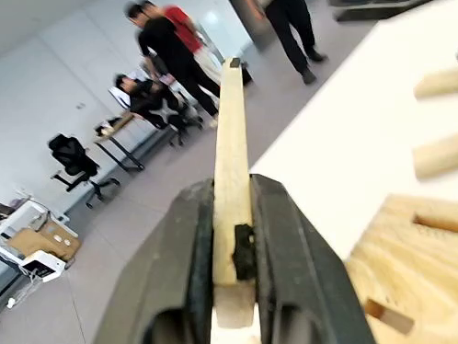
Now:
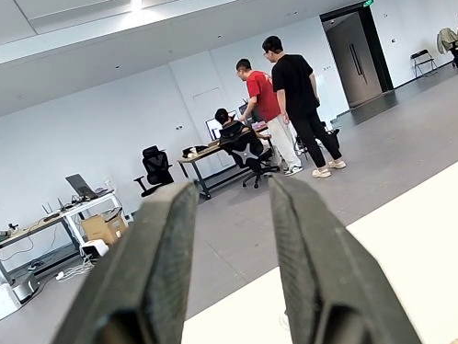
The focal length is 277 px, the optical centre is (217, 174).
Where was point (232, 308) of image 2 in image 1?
hidden
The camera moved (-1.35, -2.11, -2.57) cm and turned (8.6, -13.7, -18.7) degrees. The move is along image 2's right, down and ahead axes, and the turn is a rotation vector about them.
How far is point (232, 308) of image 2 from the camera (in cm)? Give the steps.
Same point in image 1: hidden, so can't triangulate
Estimated depth ≈ 42.8 cm
